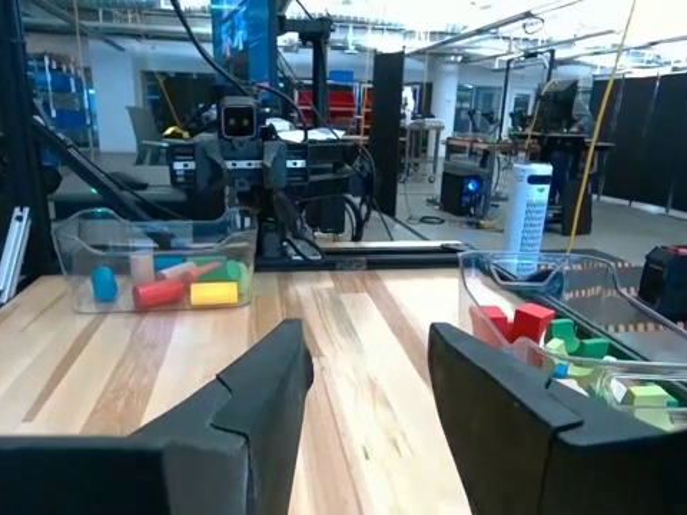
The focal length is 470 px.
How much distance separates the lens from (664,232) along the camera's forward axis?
474.1cm

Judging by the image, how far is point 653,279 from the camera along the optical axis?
282.4cm

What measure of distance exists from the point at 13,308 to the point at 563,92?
498.4 centimetres

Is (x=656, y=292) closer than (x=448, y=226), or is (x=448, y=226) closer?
(x=656, y=292)

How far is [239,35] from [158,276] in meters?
0.83

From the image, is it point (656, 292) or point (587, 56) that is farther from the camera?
point (587, 56)

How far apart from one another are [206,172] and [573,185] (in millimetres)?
4454

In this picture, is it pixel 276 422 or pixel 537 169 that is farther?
pixel 537 169

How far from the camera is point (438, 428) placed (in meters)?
0.40

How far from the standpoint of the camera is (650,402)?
1.289 ft

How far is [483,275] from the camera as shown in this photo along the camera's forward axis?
0.80 m

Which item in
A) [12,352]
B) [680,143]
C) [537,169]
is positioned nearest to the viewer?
[12,352]

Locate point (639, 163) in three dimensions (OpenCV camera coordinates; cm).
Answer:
(355.1, -112.9, 573.9)

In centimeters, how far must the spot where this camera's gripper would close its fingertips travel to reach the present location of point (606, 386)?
39.3

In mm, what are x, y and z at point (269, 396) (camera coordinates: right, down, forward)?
(-11, 21, 69)

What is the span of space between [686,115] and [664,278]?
3545mm

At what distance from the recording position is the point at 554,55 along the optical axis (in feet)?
17.32

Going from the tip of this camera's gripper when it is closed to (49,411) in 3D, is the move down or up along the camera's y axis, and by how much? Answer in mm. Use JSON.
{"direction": "down", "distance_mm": 110}

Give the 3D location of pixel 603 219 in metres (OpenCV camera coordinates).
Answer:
(2.837, -0.415, 5.211)

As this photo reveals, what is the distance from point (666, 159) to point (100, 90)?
243.24 inches

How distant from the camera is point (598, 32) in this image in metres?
5.30

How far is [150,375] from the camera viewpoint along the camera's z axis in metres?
0.44

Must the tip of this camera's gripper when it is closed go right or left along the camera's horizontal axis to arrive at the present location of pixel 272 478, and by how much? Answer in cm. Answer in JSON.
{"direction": "left", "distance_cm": 1.7}

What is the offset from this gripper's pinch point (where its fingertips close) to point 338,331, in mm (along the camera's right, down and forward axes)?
(-13, 69, 454)

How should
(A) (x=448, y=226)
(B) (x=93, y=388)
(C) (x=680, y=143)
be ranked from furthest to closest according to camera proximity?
(C) (x=680, y=143) → (A) (x=448, y=226) → (B) (x=93, y=388)

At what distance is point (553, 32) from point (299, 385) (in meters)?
6.26

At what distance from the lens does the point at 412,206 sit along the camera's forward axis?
505.0 centimetres
